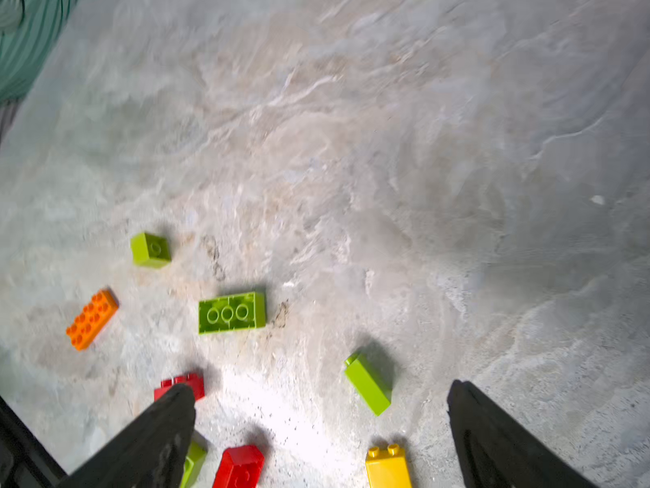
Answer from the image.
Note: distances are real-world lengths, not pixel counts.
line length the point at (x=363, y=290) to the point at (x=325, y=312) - 41 mm
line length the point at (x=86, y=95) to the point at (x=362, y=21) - 418 mm
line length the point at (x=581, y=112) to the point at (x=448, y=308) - 194 mm
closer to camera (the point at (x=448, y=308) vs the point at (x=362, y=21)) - the point at (x=448, y=308)
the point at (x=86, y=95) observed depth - 403 mm
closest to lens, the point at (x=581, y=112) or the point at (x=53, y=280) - the point at (x=581, y=112)
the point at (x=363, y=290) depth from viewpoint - 259 mm
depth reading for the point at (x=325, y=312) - 263 mm
